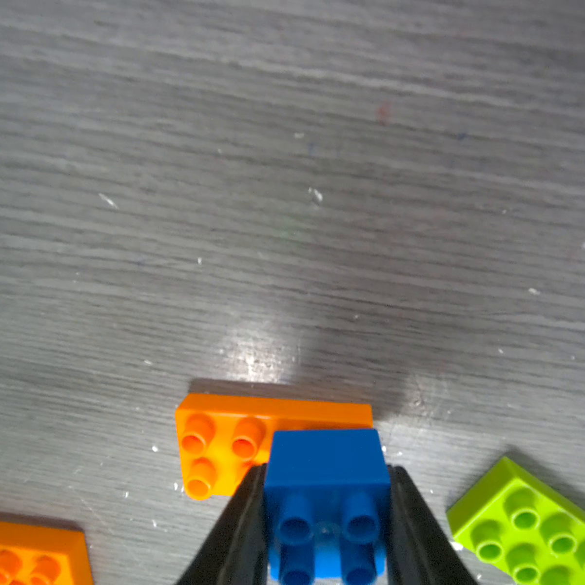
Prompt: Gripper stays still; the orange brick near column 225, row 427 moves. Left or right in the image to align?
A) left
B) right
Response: B)

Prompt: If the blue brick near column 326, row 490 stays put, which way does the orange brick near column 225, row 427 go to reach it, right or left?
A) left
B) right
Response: B)

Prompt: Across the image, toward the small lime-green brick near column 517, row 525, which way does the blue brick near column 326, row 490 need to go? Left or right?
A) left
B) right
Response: B)

